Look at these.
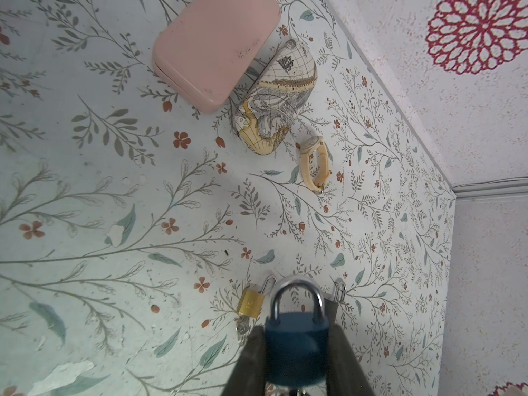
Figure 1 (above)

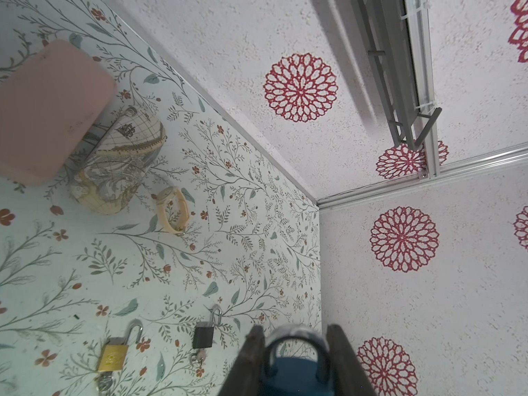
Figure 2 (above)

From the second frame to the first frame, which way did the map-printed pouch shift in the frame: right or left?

Right.

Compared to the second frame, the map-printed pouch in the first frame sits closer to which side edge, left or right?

Right.

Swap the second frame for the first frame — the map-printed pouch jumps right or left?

Right.

